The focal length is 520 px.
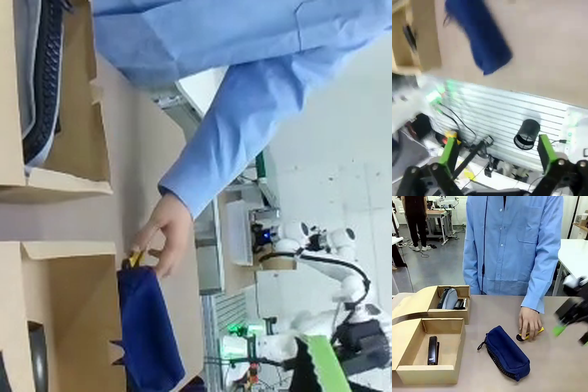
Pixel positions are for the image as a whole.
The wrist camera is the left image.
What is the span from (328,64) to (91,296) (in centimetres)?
49.8

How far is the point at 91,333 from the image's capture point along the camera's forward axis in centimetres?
54.7

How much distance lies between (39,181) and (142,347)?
39.7 centimetres

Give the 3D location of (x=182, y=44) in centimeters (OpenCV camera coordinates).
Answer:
(-1.7, -21.9, 72.7)

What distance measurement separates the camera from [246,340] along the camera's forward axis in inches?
98.28

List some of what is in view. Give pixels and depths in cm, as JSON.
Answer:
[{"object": "pouch", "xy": [148, 327], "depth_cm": 71.4}]

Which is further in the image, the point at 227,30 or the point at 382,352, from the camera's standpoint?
the point at 382,352

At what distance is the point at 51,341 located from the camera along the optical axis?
21.69 inches

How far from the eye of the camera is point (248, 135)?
79.3cm

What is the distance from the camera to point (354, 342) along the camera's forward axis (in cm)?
81.9

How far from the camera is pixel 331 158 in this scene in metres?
3.391

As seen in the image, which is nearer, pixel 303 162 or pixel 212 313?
pixel 212 313

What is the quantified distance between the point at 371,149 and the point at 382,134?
138 mm

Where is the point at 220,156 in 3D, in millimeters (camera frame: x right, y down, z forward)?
(38, -60, 786)

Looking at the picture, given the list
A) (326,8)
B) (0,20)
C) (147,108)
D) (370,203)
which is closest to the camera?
(0,20)

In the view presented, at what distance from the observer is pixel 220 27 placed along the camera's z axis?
0.694 m

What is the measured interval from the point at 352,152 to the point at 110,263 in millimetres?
3070

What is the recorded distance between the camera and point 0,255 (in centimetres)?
34.2
